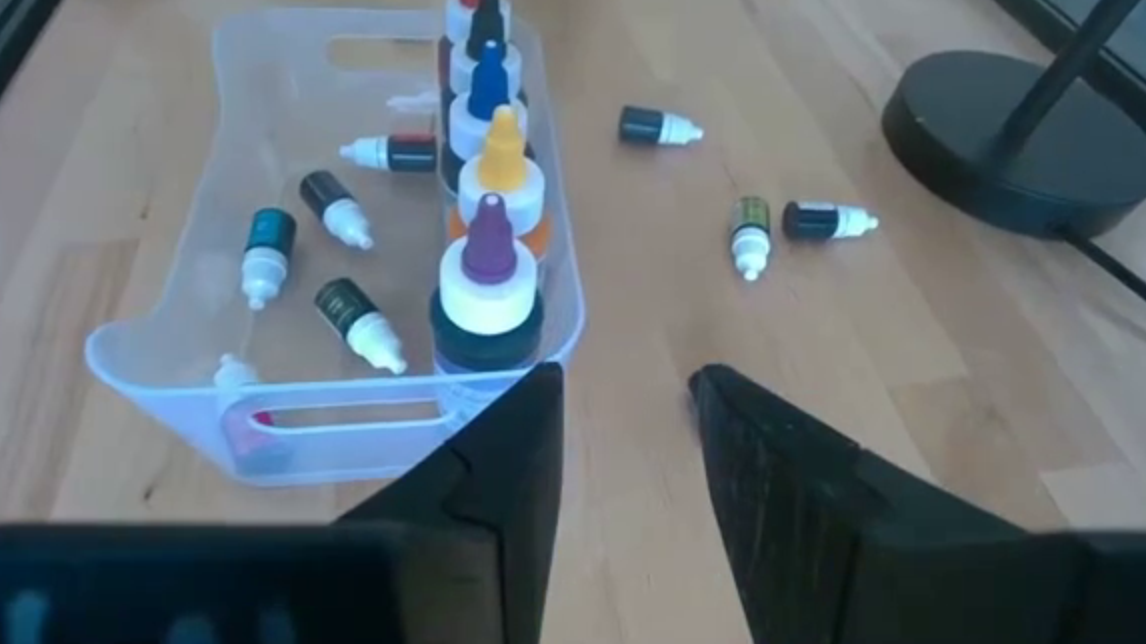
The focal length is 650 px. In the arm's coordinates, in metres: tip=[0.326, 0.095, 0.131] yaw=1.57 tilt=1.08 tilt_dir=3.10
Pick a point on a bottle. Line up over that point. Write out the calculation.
Bottle: at (273, 227)
Spot straight below the gripper: (578, 632)
Offset right in the image ~ -0.137 m
Offset up in the image ~ 0.154 m
Image right, in the arm's axes = (cos(yaw), sin(yaw)) = (cos(1.57), sin(1.57)) = (0.001, 1.000)
Image up, in the arm's axes = (-sin(yaw), cos(yaw)) = (-1.000, 0.001)
Move = offset right * image right + offset up * image up = -0.137 * (0.001, 1.000) + 0.154 * (-1.000, 0.001) = (-0.154, -0.137) m
New position = tip + move = (0.326, 0.095) + (-0.154, -0.137) = (0.172, -0.042) m
Distance to move = sqrt((-0.154)**2 + (-0.137)**2) = 0.206 m
Lined up before the move (within 0.02 m)? 0.206 >= 0.02, so no
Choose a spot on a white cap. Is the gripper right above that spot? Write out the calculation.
White cap: at (371, 335)
Spot straight below the gripper: (578, 632)
Offset right in the image ~ -0.084 m
Offset up in the image ~ 0.100 m
Image right, in the arm's axes = (cos(yaw), sin(yaw)) = (cos(1.57), sin(1.57)) = (0.001, 1.000)
Image up, in the arm's axes = (-sin(yaw), cos(yaw)) = (-1.000, 0.001)
Move = offset right * image right + offset up * image up = -0.084 * (0.001, 1.000) + 0.100 * (-1.000, 0.001) = (-0.100, -0.084) m
New position = tip + move = (0.326, 0.095) + (-0.100, -0.084) = (0.226, 0.011) m
Distance to move = sqrt((-0.100)**2 + (-0.084)**2) = 0.131 m
Lined up (within 0.02 m)? 0.131 >= 0.02, so no
